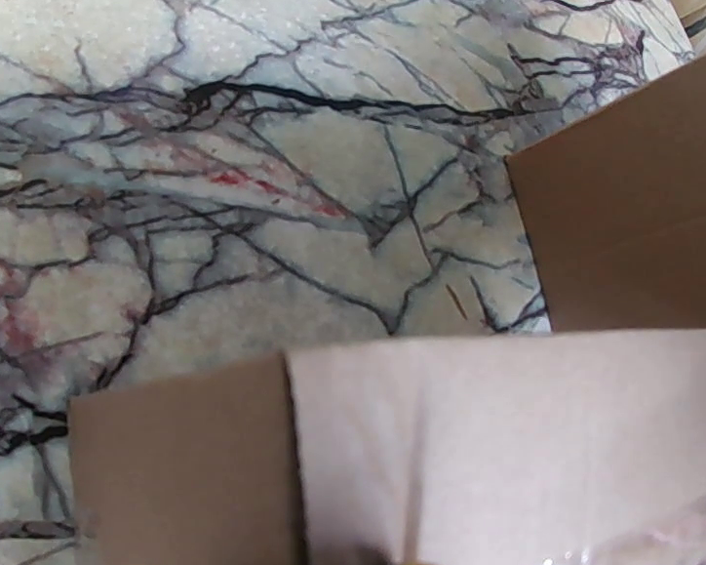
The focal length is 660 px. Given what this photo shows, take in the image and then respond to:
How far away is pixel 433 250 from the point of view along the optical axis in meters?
0.329

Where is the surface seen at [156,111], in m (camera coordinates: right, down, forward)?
(-0.081, -0.072, 0.258)

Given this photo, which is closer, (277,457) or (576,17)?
(277,457)

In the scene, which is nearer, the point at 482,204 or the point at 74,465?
the point at 74,465

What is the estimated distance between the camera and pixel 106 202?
0.779 feet

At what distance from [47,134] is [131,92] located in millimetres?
42

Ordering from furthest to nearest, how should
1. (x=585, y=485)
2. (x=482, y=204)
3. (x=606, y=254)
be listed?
(x=482, y=204)
(x=606, y=254)
(x=585, y=485)

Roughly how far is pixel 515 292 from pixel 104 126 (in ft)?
0.764

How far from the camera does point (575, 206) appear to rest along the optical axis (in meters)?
0.346

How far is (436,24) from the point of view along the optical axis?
0.377 m

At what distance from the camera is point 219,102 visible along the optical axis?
0.908ft

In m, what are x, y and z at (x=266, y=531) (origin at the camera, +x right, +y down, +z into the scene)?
(-0.012, 0.035, 0.087)

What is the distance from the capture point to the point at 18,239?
0.214m

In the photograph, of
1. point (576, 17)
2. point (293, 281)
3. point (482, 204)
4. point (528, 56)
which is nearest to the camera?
point (293, 281)

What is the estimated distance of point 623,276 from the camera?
0.323m

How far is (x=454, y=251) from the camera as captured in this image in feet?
1.108

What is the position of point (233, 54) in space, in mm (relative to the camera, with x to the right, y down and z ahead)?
(-54, -106, 286)

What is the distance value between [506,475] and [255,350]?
16.9 cm

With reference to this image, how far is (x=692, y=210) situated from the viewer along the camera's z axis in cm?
28.2

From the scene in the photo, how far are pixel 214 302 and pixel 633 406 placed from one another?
17.2 centimetres

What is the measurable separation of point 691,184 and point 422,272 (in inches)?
5.69

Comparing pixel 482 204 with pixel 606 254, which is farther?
pixel 482 204

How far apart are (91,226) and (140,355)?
52 millimetres
